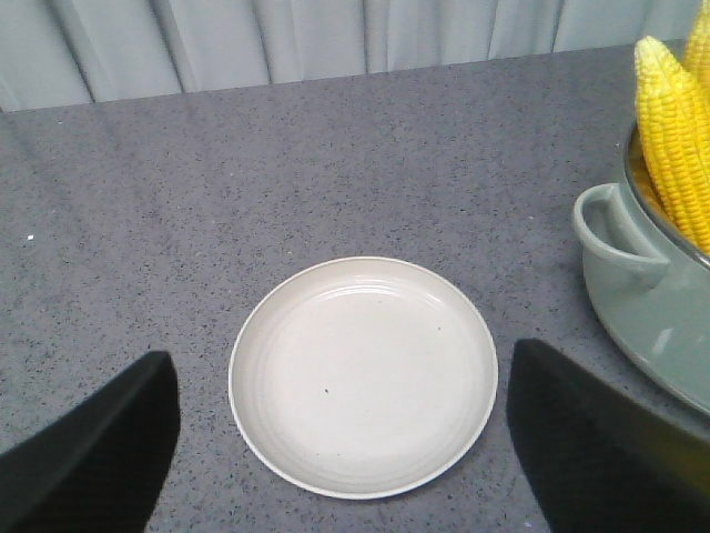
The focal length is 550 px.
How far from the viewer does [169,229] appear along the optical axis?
556 millimetres

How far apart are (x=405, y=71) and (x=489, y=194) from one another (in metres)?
0.25

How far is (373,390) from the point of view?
1.317 feet

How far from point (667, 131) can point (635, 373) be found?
0.574 feet

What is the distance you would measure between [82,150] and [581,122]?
57.8 cm

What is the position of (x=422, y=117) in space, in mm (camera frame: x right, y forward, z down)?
(92, 644, -147)

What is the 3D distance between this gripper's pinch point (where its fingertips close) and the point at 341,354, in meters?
0.31

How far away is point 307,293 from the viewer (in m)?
0.46

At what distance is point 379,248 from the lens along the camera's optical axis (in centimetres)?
50.7

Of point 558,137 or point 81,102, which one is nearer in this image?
point 558,137

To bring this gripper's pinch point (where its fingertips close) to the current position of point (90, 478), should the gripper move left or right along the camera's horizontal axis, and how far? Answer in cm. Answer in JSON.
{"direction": "left", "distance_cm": 3.4}

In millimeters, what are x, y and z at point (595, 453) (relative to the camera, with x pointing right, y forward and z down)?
(37, 80, 31)

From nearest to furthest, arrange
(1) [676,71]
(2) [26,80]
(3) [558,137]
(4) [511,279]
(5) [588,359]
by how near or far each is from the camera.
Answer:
1. (1) [676,71]
2. (5) [588,359]
3. (4) [511,279]
4. (3) [558,137]
5. (2) [26,80]

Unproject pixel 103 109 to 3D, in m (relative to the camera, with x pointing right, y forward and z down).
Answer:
(-0.313, 0.722, -0.174)

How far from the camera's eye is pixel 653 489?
0.07 metres

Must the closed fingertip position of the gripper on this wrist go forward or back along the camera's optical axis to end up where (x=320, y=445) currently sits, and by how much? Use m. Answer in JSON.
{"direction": "forward", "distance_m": 0.258}

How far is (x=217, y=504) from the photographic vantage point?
0.37 meters

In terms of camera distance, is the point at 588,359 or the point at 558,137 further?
the point at 558,137

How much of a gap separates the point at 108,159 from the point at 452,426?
496 millimetres

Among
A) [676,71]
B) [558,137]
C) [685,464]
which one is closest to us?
[685,464]

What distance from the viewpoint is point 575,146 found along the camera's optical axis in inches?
22.88

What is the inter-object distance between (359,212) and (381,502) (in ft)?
0.89

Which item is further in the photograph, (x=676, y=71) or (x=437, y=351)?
(x=437, y=351)

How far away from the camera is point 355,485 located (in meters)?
0.35

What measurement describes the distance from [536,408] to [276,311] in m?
0.36

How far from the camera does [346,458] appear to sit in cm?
37.0

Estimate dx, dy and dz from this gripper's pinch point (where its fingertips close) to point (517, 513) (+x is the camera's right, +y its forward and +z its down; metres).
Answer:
(0.108, 0.224, 0.138)
